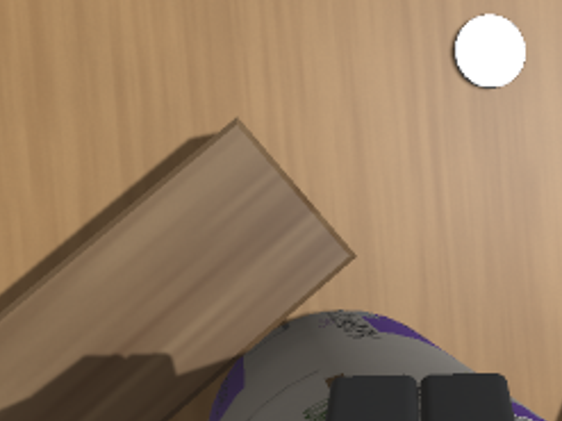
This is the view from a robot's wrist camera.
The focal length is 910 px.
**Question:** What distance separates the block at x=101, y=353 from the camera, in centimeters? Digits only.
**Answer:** 19.7

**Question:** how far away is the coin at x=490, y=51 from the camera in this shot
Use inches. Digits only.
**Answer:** 9.0

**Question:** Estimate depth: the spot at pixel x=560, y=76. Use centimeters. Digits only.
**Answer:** 23.2

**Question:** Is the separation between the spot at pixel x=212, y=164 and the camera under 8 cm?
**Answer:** nope

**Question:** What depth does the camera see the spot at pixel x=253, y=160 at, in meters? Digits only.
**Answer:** 0.198

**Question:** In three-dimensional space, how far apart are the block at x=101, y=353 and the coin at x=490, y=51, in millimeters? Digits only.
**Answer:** 119

